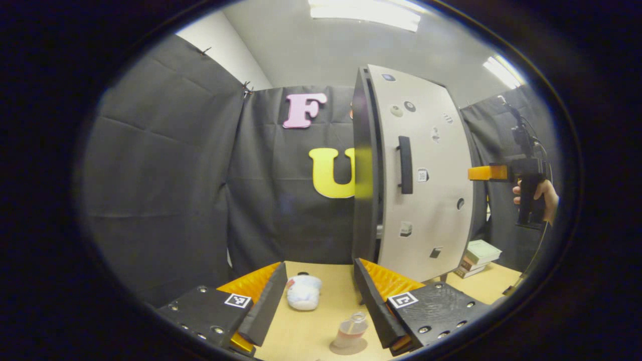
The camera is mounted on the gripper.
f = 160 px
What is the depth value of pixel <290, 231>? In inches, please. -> The camera is 38.8 inches from pixel <290, 231>.
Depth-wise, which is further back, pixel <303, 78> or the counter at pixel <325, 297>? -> My answer is pixel <303, 78>.
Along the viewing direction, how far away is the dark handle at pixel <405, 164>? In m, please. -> 0.359 meters, roughly.
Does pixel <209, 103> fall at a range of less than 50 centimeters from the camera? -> nope
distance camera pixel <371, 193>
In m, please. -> Around 0.449 meters.
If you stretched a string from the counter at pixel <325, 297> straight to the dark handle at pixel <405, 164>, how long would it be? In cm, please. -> That's roughly 67.1 centimeters.
